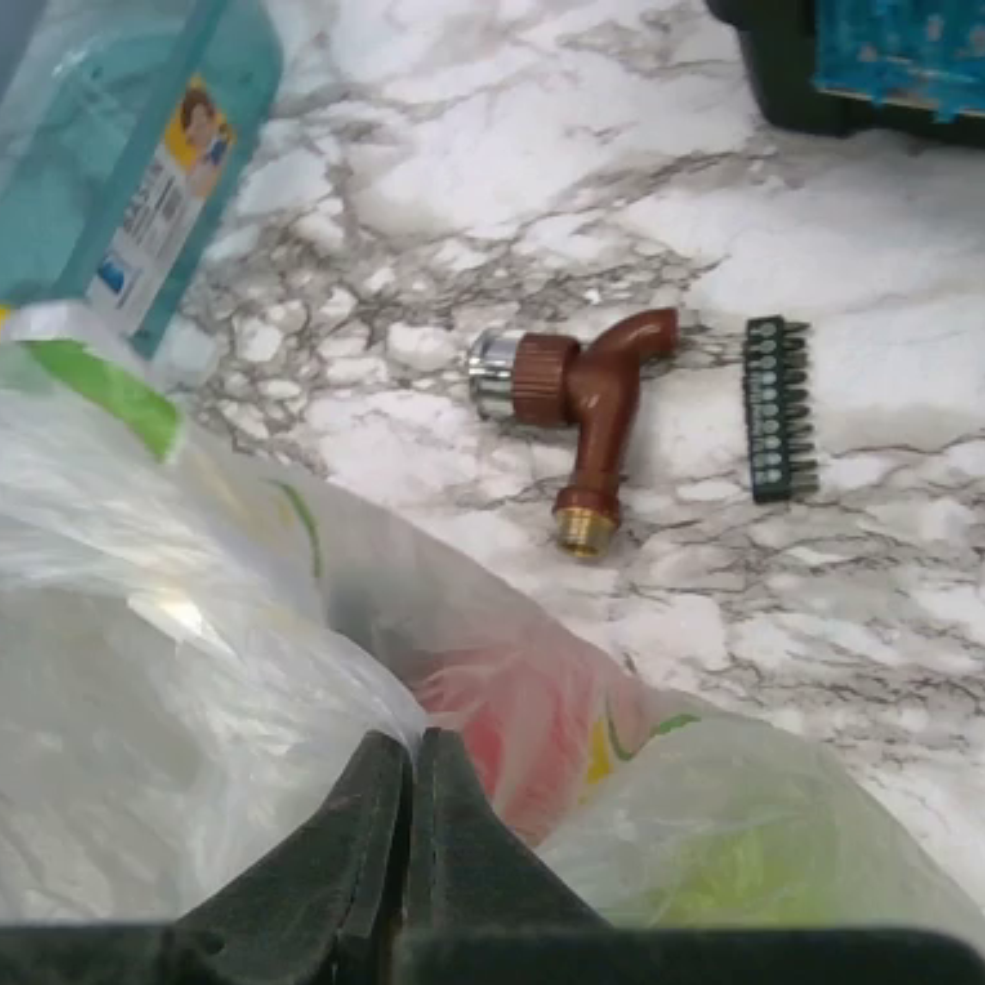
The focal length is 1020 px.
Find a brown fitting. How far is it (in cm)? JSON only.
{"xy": [565, 385], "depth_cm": 40.2}
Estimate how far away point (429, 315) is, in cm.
47.5
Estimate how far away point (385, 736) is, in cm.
14.6
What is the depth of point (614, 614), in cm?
39.6
